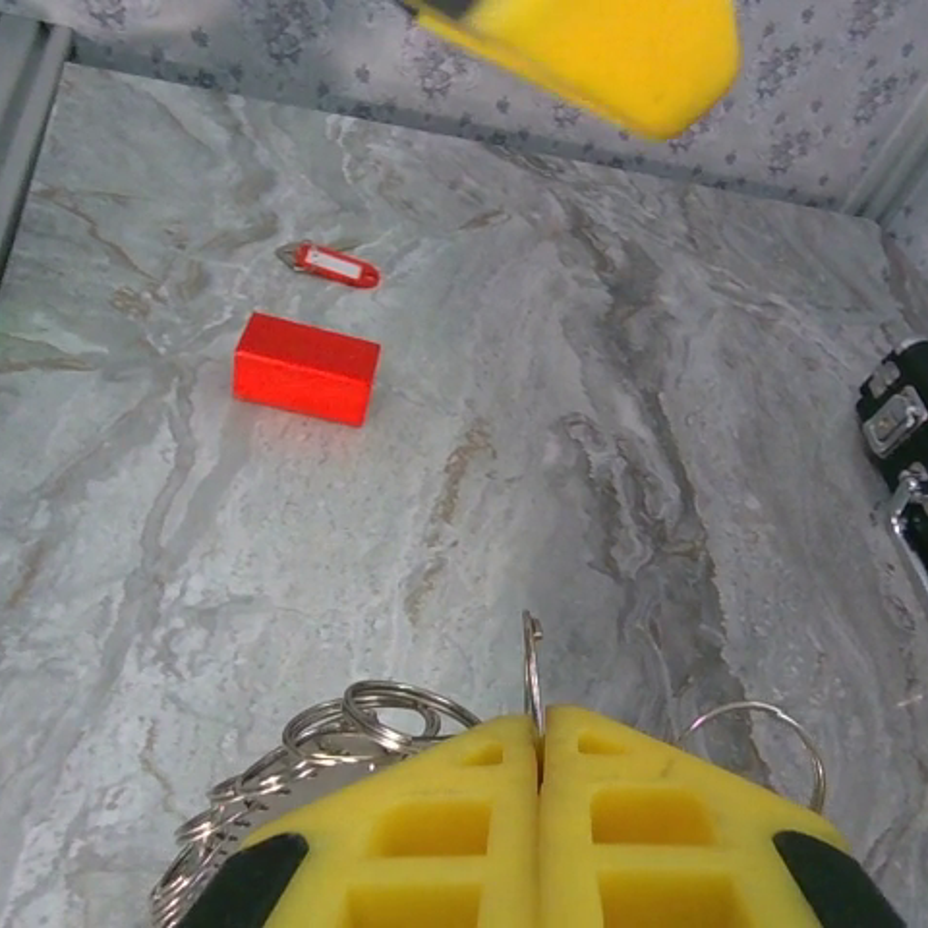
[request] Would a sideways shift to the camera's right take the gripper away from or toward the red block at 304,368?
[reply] away from
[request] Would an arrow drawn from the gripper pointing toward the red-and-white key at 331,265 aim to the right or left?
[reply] left
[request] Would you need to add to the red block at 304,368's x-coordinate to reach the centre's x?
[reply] yes
